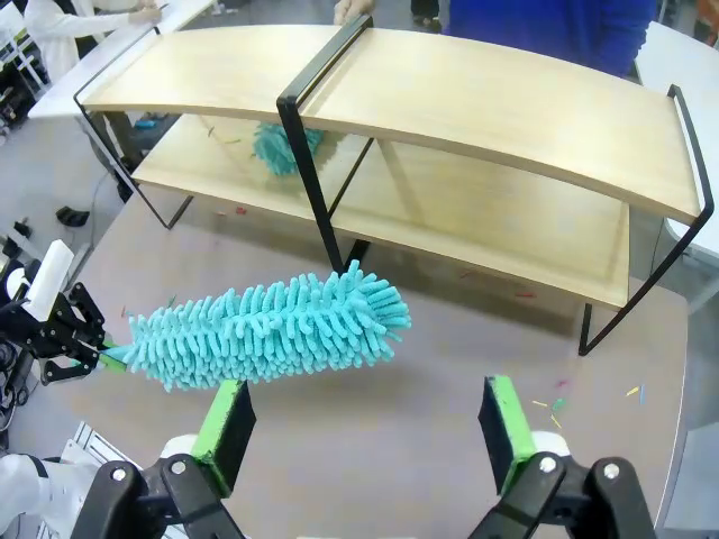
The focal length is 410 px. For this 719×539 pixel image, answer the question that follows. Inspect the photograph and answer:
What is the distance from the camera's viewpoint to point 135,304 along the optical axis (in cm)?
70.3

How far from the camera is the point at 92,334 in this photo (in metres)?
0.356

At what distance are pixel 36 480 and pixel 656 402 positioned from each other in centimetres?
104.0

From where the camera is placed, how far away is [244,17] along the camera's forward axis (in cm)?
294.5

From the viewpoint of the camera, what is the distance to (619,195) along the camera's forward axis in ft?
0.969

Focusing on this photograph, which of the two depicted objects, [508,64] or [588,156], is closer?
[588,156]

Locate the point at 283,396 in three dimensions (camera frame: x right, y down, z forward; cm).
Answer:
(-11.5, 18.0, 58.6)

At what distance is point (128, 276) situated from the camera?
0.737m

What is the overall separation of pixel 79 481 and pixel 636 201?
970 millimetres

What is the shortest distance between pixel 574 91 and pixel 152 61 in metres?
0.581

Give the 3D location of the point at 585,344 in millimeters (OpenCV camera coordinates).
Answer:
(347, 103, 553)

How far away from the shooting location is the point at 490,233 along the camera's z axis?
19.21 inches

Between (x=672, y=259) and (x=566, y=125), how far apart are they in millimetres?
167

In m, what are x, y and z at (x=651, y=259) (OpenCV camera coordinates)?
(1.190, -0.070, 1.367)

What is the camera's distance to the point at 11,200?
7.909 feet

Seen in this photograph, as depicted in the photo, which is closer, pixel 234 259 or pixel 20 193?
pixel 234 259

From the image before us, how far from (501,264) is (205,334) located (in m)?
0.338

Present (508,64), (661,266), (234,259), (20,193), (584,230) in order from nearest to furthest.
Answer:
(661,266)
(508,64)
(584,230)
(234,259)
(20,193)

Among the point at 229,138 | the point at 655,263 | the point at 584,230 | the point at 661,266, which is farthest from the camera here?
the point at 655,263

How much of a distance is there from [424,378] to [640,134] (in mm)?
429

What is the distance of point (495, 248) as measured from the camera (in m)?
0.476

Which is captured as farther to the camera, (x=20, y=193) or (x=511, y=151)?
(x=20, y=193)

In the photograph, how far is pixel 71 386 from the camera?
0.635 meters
